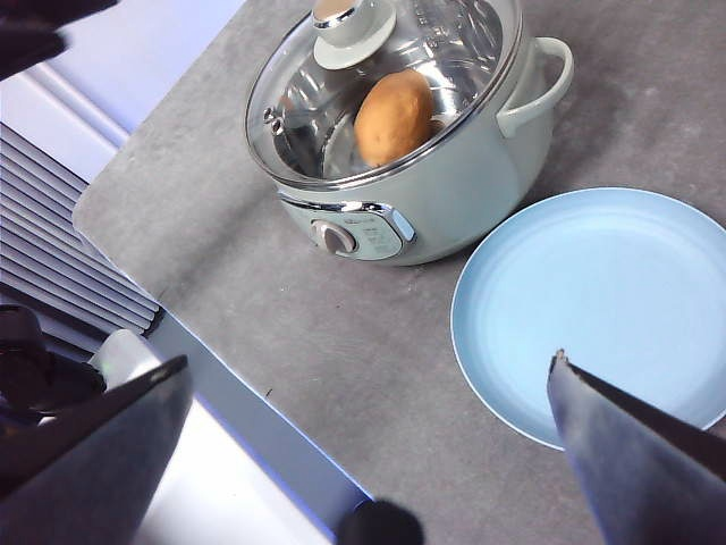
To center the brown potato seen at (x=395, y=116) on the tool axis, the gripper moves 0.020m right and 0.038m up.
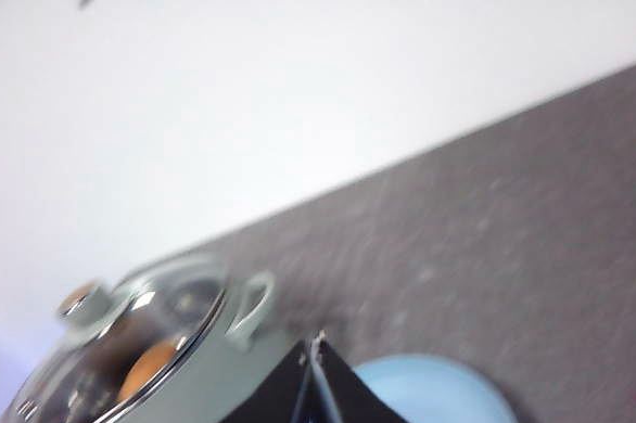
To center the plate seen at (x=432, y=400) on the tool axis, the gripper moves 0.092m right and 0.163m down.
